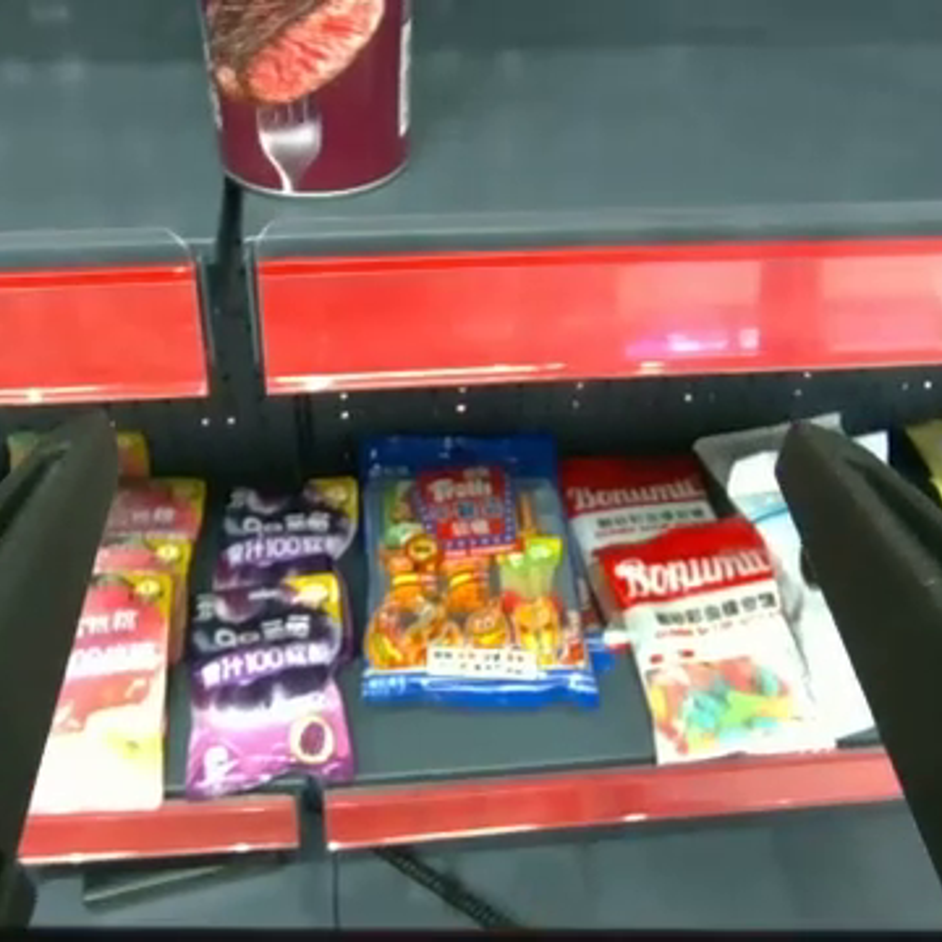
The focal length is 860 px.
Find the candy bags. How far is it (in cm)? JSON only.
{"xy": [453, 576], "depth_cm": 63.1}
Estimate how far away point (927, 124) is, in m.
0.306
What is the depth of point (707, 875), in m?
0.911
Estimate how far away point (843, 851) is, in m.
0.929
